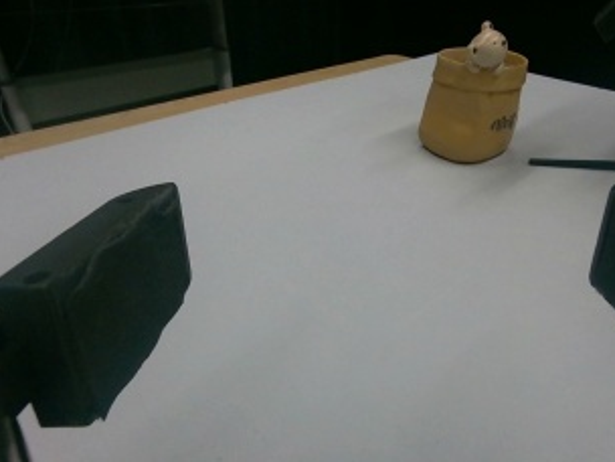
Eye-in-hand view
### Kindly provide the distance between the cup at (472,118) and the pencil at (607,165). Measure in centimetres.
13.0 centimetres

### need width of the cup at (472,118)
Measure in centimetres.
7.2 centimetres

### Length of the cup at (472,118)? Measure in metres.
0.107 metres

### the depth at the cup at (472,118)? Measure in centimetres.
34.9 centimetres

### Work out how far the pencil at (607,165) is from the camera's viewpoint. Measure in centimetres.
37.4 centimetres

